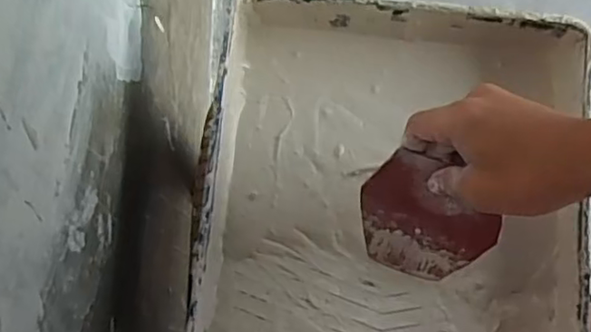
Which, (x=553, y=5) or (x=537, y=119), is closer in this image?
(x=537, y=119)

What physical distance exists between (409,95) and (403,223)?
112mm

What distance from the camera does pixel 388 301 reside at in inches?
18.62

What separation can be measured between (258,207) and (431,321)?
0.156 metres

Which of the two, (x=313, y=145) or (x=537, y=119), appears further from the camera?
(x=313, y=145)

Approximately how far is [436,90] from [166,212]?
0.311 metres

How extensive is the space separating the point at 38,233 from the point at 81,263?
0.255 feet

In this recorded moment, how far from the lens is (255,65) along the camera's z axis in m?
0.507

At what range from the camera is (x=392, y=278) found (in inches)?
18.78

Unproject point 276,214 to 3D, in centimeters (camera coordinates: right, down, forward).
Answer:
(-1.4, 3.7, 47.9)

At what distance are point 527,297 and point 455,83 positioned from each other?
0.178m

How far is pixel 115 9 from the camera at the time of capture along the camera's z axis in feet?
1.489

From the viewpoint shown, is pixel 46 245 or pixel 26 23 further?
pixel 46 245

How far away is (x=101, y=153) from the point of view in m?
0.433

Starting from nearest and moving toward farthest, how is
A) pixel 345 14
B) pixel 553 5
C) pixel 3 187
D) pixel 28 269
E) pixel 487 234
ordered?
1. pixel 3 187
2. pixel 28 269
3. pixel 487 234
4. pixel 345 14
5. pixel 553 5

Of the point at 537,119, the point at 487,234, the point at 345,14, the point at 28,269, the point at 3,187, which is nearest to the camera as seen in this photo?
the point at 3,187

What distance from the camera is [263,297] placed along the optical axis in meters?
0.468

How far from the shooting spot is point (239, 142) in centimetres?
49.1

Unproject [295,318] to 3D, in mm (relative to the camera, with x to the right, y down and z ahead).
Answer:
(0, 113, 465)

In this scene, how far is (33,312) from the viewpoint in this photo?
0.325m

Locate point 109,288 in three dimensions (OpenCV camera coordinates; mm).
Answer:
(-136, 89, 459)

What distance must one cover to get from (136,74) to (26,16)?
0.215m

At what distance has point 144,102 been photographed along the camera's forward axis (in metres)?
0.559
